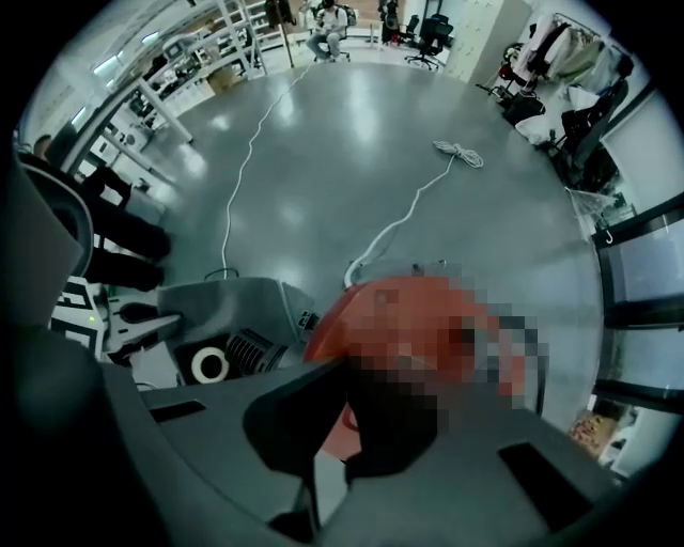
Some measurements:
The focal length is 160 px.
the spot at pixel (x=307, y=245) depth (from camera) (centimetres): 58
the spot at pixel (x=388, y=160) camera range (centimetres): 64
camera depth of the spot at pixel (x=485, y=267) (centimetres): 55
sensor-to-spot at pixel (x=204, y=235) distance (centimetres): 61
